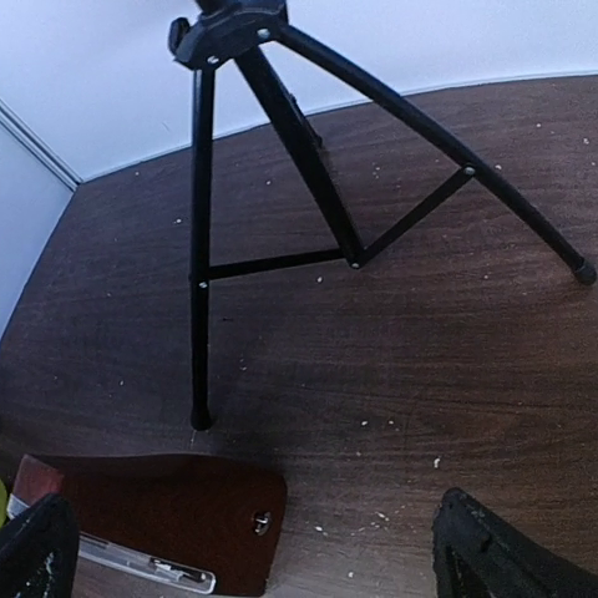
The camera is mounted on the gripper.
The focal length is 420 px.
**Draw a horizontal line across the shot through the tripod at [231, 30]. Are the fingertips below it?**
Yes

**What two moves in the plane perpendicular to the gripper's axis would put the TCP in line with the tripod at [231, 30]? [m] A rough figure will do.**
Left 0.01 meters, up 0.14 meters

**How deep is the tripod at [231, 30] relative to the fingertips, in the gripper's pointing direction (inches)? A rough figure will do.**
About 7 inches

